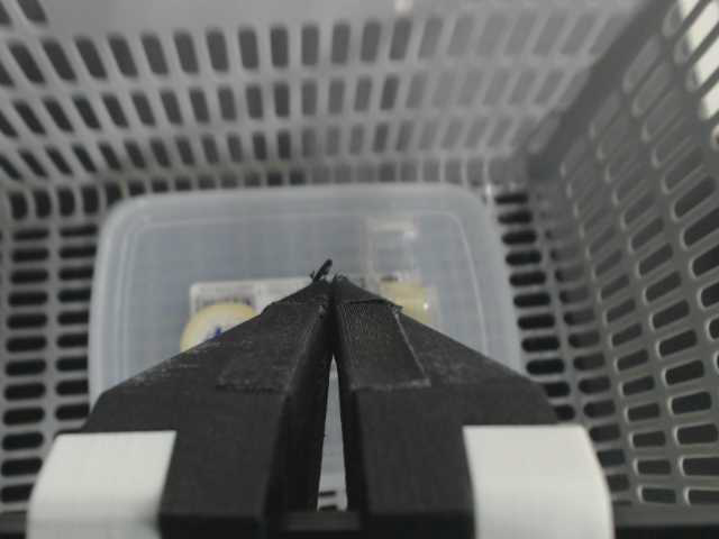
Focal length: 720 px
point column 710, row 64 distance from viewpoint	33.8 cm.
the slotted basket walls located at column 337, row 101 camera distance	41.3 cm.
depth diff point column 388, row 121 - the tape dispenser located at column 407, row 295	9.8 cm.
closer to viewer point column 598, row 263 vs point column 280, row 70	Point column 280, row 70.
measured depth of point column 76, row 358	42.9 cm.
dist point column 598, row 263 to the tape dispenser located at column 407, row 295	16.1 cm.
